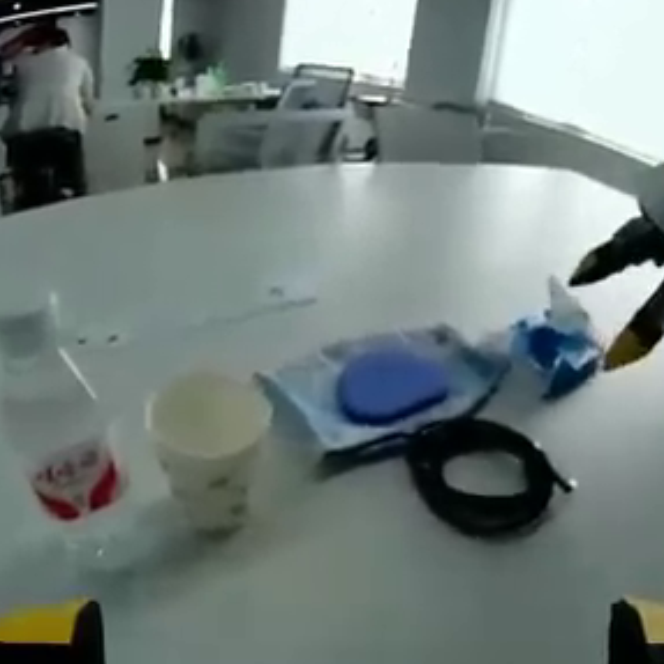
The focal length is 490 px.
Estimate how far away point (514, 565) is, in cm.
29.7
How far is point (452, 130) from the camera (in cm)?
162.8
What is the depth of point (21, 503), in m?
0.29
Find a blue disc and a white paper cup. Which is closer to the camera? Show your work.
Blue disc: pixel (385, 385), depth ~ 40.9 cm
White paper cup: pixel (209, 419), depth ~ 28.8 cm
Comparison: 28.8 < 40.9
Answer: white paper cup
